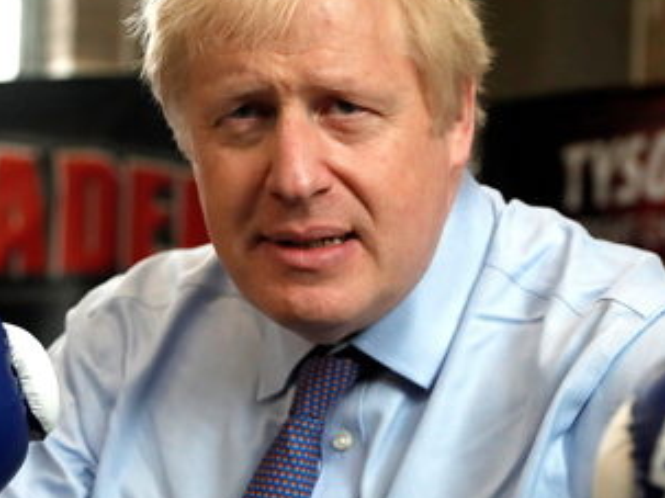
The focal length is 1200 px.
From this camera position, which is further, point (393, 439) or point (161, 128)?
point (161, 128)

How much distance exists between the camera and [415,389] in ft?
4.03

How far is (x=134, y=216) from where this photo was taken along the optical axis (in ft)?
9.89

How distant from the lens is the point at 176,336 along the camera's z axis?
4.67ft

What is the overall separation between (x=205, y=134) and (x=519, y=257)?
0.37 m

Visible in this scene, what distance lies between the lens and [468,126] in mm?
1336

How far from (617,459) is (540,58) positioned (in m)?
3.58

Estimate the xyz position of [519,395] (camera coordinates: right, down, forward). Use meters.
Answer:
(0.18, 0.14, 1.17)

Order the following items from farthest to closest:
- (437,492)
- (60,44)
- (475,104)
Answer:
(60,44), (475,104), (437,492)

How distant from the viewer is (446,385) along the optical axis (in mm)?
1196

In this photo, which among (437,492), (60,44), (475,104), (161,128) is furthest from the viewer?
(60,44)

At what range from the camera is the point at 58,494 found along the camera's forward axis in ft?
4.40

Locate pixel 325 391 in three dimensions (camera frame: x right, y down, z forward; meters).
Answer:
(-0.01, 0.15, 1.25)

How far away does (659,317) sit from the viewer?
43.7 inches

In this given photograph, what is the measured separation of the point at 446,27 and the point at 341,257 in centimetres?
26

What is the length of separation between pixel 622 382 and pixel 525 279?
0.25 meters

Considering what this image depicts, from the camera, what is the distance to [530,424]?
3.70 feet

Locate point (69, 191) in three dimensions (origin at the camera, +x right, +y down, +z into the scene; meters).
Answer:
(-0.63, -0.14, 2.93)

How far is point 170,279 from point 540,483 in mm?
605

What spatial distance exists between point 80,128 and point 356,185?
190cm

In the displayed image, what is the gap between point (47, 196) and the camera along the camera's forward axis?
2893mm

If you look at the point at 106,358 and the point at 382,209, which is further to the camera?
the point at 106,358
